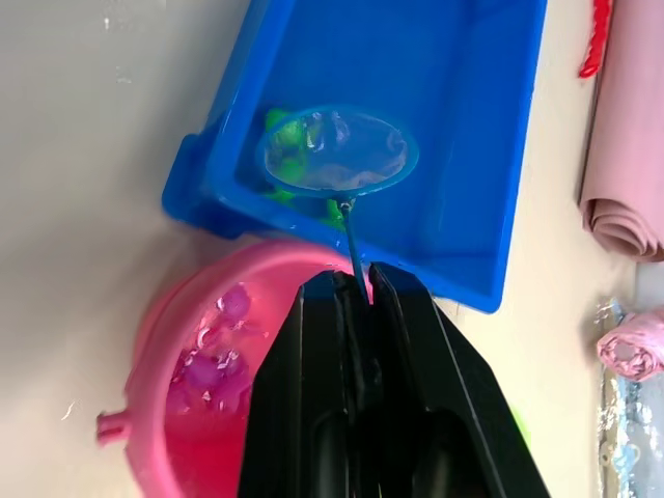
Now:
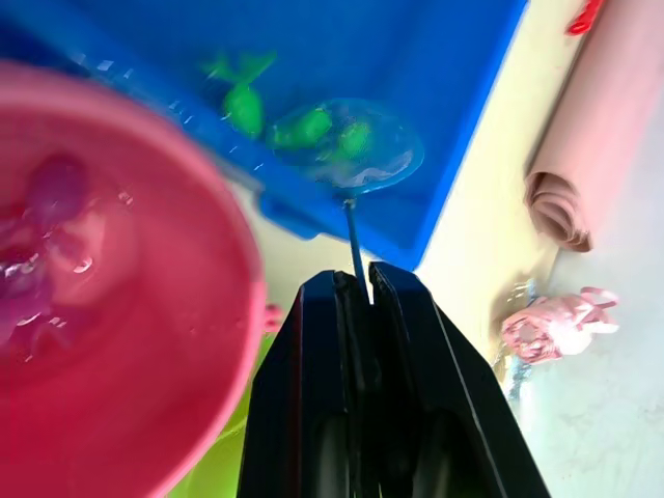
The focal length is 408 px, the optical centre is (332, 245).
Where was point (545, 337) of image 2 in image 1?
[643, 352]
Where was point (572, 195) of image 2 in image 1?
[629, 212]
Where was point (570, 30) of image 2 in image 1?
[581, 75]
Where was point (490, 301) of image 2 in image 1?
[577, 327]
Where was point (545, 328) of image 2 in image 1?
[640, 343]
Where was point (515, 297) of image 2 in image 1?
[601, 318]
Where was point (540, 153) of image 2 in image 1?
[585, 182]
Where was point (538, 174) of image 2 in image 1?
[590, 202]
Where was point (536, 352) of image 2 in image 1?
[640, 368]
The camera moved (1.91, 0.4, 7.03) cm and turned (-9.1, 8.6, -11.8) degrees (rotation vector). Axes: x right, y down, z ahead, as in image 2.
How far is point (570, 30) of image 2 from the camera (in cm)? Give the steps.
Match in image 1: (581, 75)
Lens distortion: small
Corrected for the turn = (581, 75) rotated by (9.1, -8.6, 11.8) degrees = (552, 61)
Disparity in y = 61 - 30 = 31 px
Pixels from centre = 61 - 245 = -184 px
Depth = (focal length × move down - pixels from centre × move ahead) / disparity = (408 × 0.4 - (-184) × 7.03) / 31 = (163.2 - (-1293.52)) / 31 = 1456.72 / 31 = 47.0 cm
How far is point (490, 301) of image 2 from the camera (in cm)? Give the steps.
Match in image 1: (577, 327)
Lens distortion: small
Corrected for the turn = (577, 327) rotated by (9.1, -8.6, 11.8) degrees = (482, 296)
Disparity in x = 482 - 490 = -8 px, too small to triangulate
Estimated depth ≈ 47.7 cm
